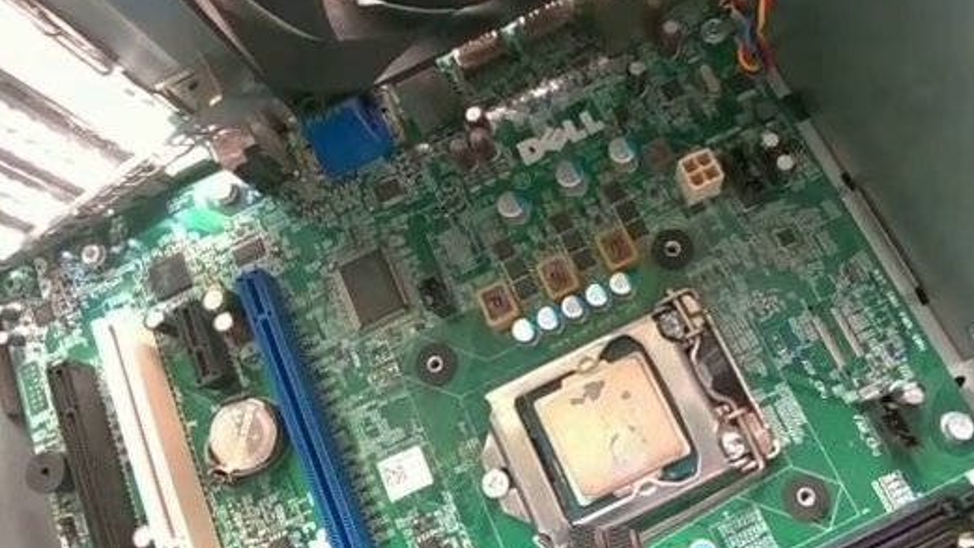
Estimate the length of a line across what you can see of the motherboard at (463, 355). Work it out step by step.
Actual span ≈ 27.2 cm
Edges: (12, 355), (937, 355)
Apparent span = 937 − 12 = 925 px
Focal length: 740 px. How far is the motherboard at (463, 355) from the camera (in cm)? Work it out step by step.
Depth = focal length × actual span / apparent span = 740 × 27.2 / 925 = 21.8 cm
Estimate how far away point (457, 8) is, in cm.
17.6
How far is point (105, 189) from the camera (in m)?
0.207
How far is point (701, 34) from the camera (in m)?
0.229
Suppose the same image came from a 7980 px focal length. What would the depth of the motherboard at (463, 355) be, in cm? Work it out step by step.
Depth = focal length × actual span / apparent span = 7980 × 27.2 / 925 = 234.7 cm
